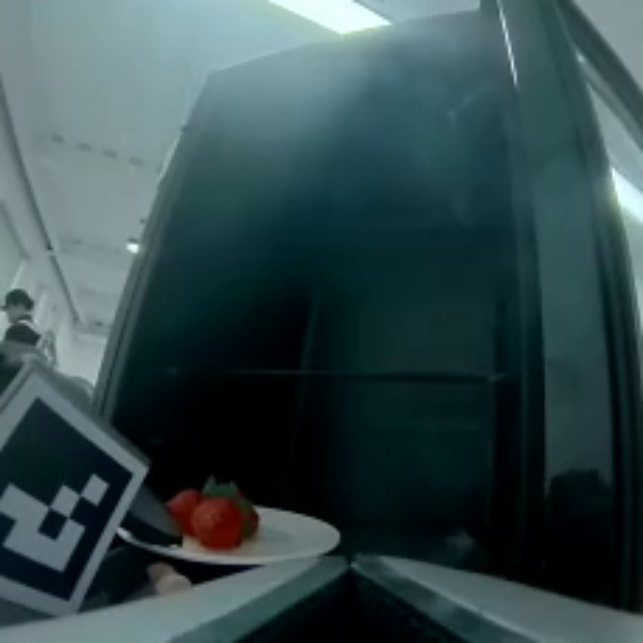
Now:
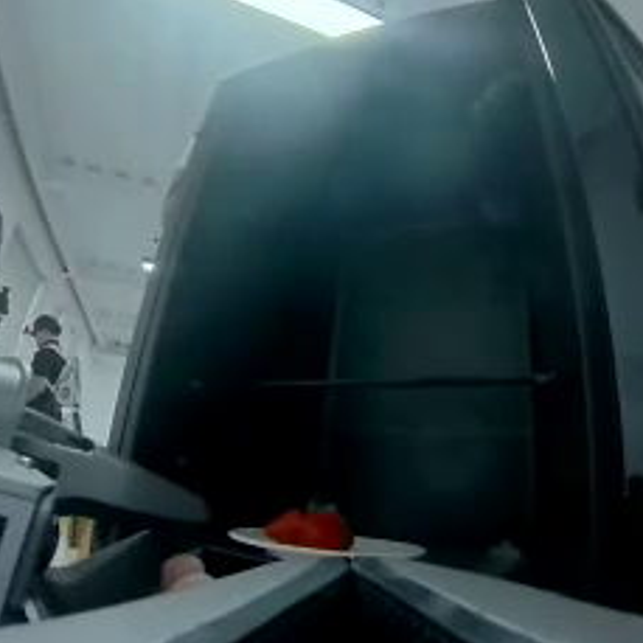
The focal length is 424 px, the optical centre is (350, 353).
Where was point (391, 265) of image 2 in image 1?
[369, 261]
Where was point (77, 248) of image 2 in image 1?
[63, 226]
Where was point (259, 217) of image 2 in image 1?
[241, 210]
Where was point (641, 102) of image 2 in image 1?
[595, 121]
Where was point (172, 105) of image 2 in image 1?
[166, 87]
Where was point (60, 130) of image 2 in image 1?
[52, 107]
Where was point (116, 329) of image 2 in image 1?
[98, 309]
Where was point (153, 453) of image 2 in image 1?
[129, 431]
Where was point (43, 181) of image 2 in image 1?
[32, 157]
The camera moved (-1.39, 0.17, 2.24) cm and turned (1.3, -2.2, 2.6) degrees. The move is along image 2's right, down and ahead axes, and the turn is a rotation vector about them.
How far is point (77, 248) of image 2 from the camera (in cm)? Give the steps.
Match in image 1: (63, 226)
Lens distortion: too large to triangulate
Depth by eye ~ 425.1 cm
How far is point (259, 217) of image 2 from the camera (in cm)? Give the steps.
Match in image 1: (241, 210)
Lens distortion: too large to triangulate
Depth by eye ~ 46.8 cm
